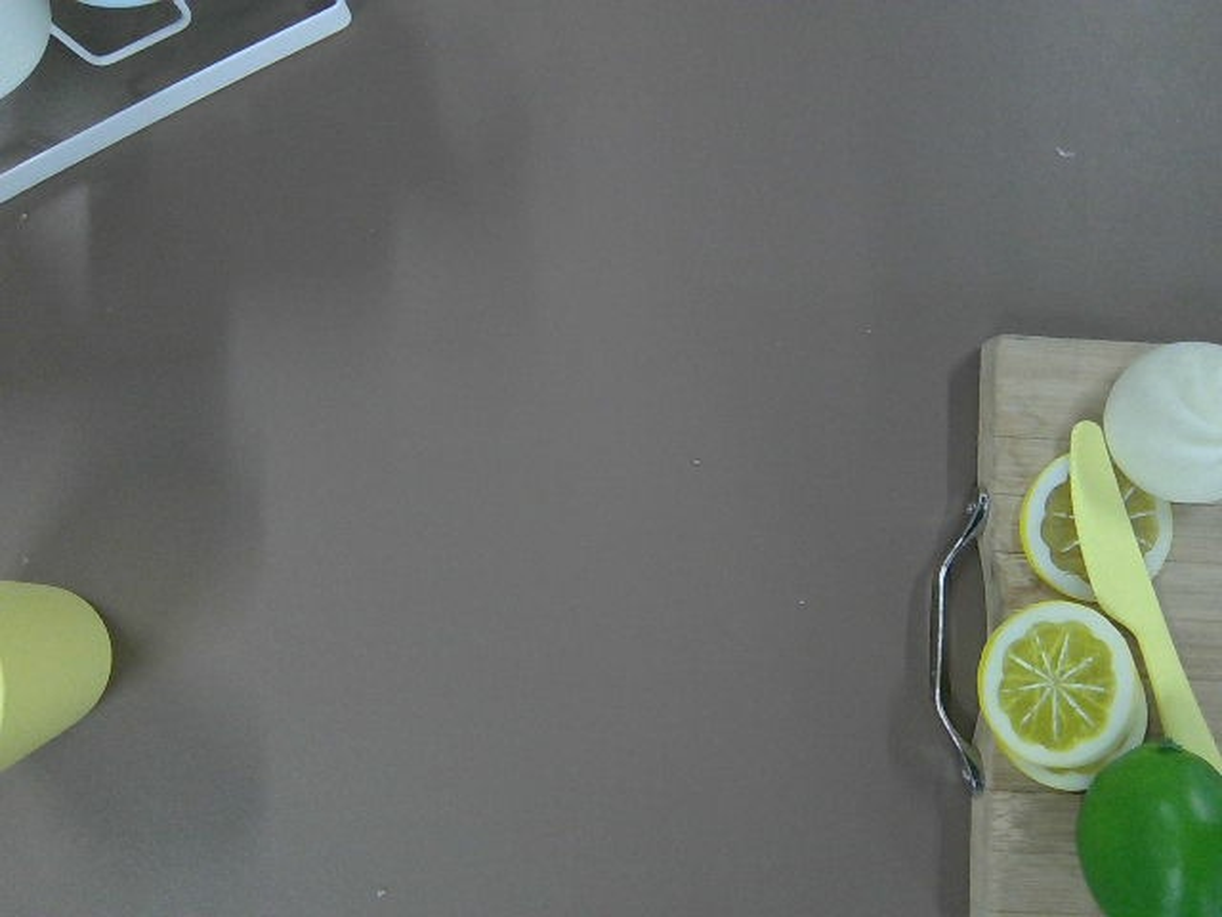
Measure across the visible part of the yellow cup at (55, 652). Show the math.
Actual size ≈ 5.4 cm
Endpoints: (55, 587), (55, 736)
Size in the image = 736 - 587 = 149 px
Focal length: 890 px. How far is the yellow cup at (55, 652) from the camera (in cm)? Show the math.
Distance = focal length × actual size / size in the image = 890 × 5.4 / 149 = 32.3 cm
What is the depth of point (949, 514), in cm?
35.7
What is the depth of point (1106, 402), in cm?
34.5
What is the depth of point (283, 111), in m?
0.36
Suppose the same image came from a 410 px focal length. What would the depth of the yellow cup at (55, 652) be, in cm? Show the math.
Distance = focal length × actual size / size in the image = 410 × 5.4 / 149 = 14.9 cm
